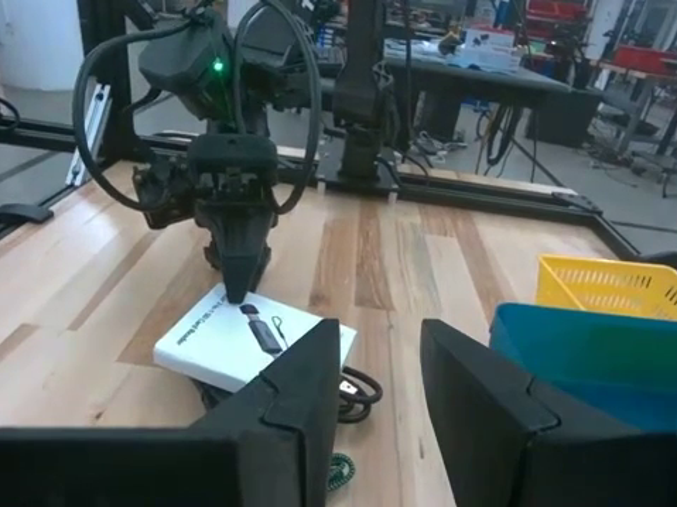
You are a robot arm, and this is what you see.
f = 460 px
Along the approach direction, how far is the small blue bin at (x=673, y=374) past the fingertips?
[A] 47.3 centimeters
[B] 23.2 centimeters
[B] 23.2 centimeters
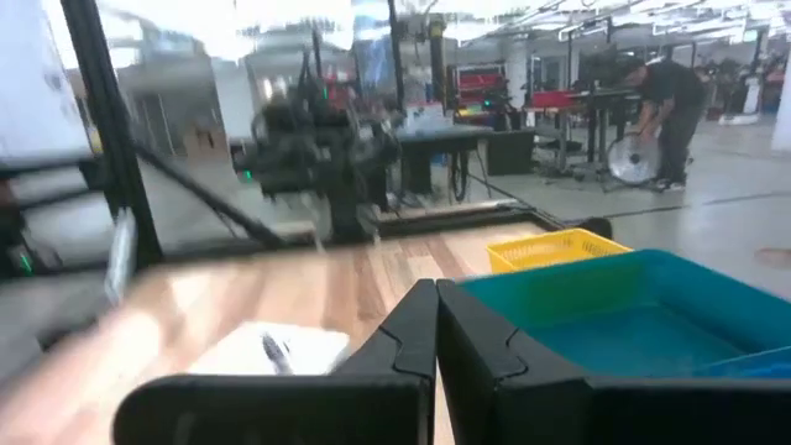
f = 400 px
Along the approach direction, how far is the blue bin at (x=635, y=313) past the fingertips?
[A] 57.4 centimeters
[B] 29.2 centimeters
[B] 29.2 centimeters
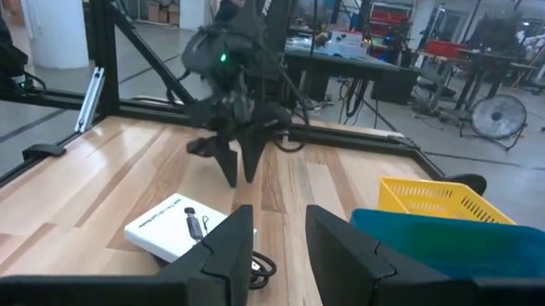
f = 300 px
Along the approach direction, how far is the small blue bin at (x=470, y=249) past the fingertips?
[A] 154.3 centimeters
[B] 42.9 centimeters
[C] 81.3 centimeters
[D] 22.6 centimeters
[D] 22.6 centimeters
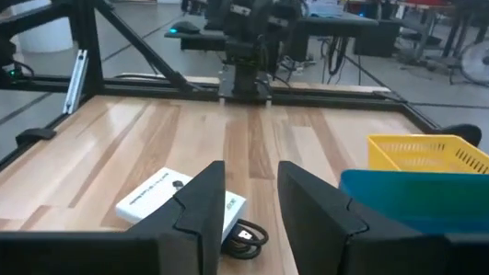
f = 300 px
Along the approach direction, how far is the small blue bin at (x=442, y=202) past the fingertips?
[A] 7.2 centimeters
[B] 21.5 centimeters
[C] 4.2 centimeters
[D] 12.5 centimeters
[B] 21.5 centimeters
